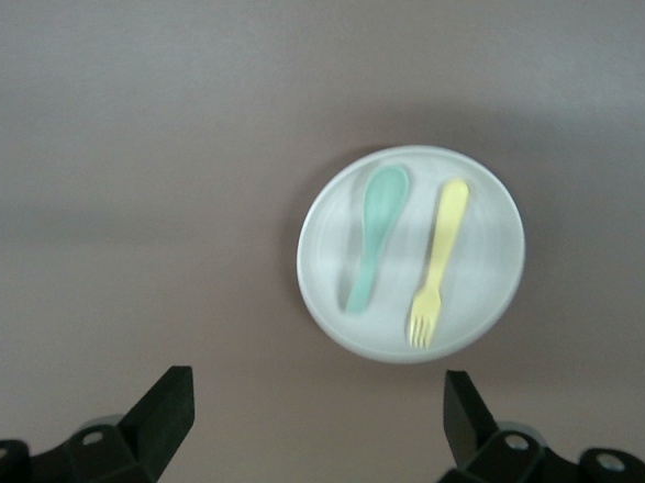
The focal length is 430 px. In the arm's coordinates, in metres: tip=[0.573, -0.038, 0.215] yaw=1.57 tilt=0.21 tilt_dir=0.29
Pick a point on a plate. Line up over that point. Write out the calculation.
Plate: at (486, 264)
Spot straight below the gripper: (318, 234)
Gap right in the image ≈ 0.152 m
Gap up in the image ≈ -0.035 m
Image right, in the arm's axes = (cos(yaw), sin(yaw)) = (cos(1.57), sin(1.57)) = (0.001, 1.000)
Image up, in the arm's axes = (-sin(yaw), cos(yaw)) = (-1.000, 0.001)
Move = gap right · image right + gap up · image up = 0.152 · (0.001, 1.000) + (-0.035) · (-1.000, 0.001) = (0.035, 0.152) m
New position = tip + move = (0.573, -0.038) + (0.035, 0.152) = (0.608, 0.114) m
Distance to move = √(0.035² + 0.152²) = 0.156 m
Already lined up (within 0.02 m)? 0.156 ≥ 0.02, so no
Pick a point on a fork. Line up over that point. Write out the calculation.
Fork: at (454, 192)
Spot straight below the gripper: (318, 234)
Gap right in the image ≈ 0.118 m
Gap up in the image ≈ 0.033 m
Image right, in the arm's axes = (cos(yaw), sin(yaw)) = (cos(1.57), sin(1.57)) = (0.001, 1.000)
Image up, in the arm's axes = (-sin(yaw), cos(yaw)) = (-1.000, 0.001)
Move = gap right · image right + gap up · image up = 0.118 · (0.001, 1.000) + 0.033 · (-1.000, 0.001) = (-0.033, 0.118) m
New position = tip + move = (0.573, -0.038) + (-0.033, 0.118) = (0.540, 0.080) m
Distance to move = √((-0.033)² + 0.118²) = 0.123 m
Already lined up (within 0.02 m)? 0.123 ≥ 0.02, so no
